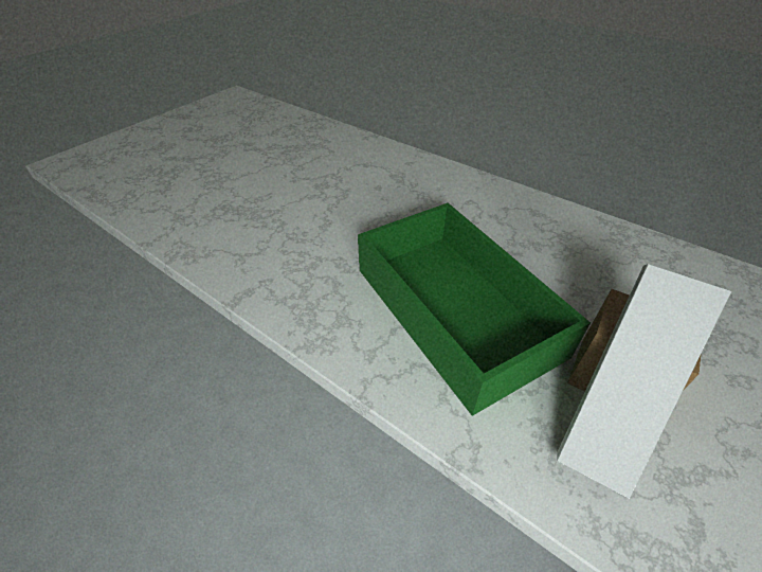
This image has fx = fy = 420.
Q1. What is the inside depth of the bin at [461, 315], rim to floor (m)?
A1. 0.062 meters.

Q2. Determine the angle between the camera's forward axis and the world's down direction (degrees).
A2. 44 degrees.

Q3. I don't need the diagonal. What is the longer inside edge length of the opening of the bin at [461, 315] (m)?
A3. 0.254 meters.

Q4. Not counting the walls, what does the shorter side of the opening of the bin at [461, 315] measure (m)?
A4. 0.139 meters.

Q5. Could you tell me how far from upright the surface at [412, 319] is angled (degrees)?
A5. 0 degrees.

